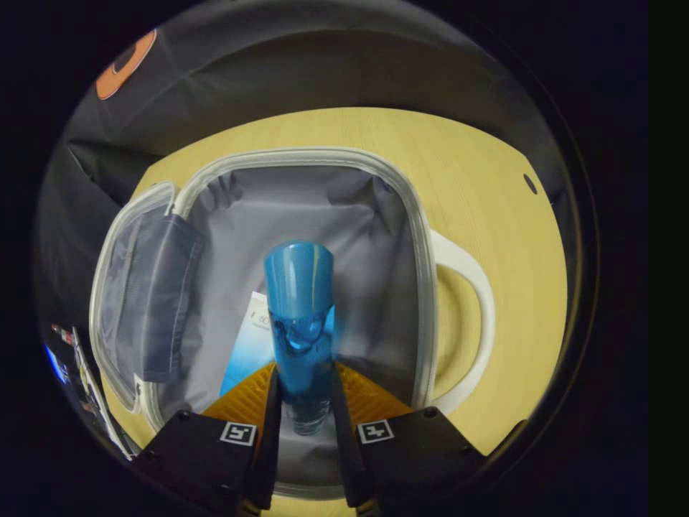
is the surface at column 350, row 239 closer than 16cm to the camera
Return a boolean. false
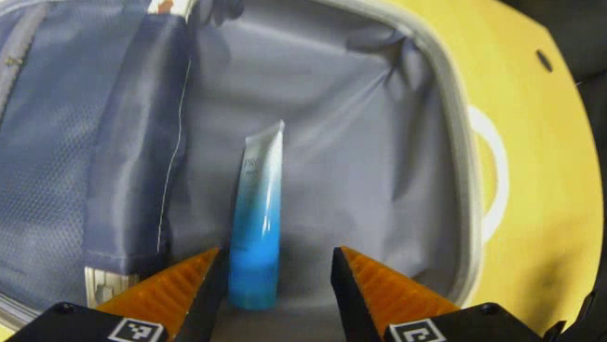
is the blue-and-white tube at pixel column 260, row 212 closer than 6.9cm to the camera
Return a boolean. false
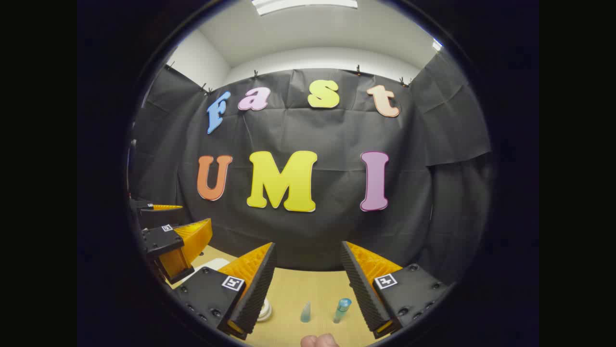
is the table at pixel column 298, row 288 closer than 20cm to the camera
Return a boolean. false
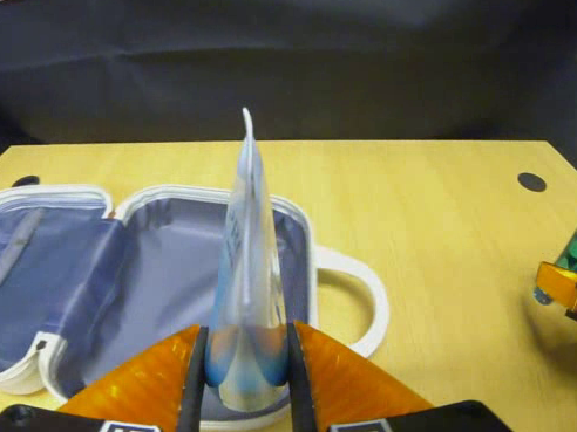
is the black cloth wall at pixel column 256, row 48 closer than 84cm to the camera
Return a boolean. true
